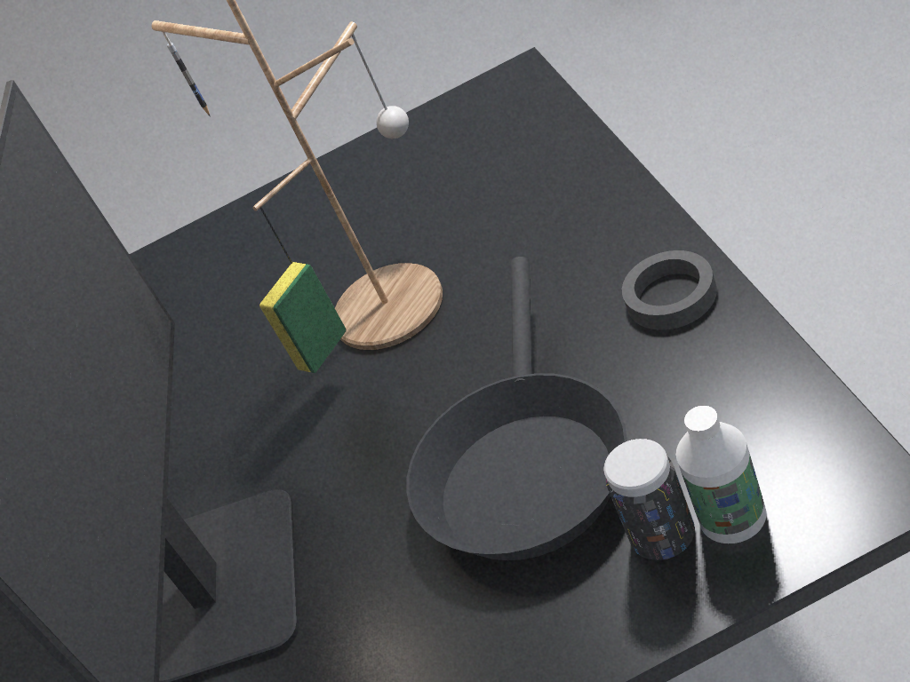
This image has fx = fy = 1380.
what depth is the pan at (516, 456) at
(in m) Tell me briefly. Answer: Somewhere near 1.49 meters.
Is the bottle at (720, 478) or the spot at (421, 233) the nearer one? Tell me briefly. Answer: Should be the bottle at (720, 478).
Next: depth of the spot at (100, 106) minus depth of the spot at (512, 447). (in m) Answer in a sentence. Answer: The spot at (100, 106) is 2.42 meters farther back.
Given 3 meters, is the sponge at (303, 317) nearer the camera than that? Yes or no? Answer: Yes.
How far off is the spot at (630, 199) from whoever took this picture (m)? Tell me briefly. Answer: 1.74 meters.
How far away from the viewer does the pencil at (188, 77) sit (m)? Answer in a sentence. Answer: That's 1.59 meters.
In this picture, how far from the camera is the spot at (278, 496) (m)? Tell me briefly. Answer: Roughly 1.56 meters.
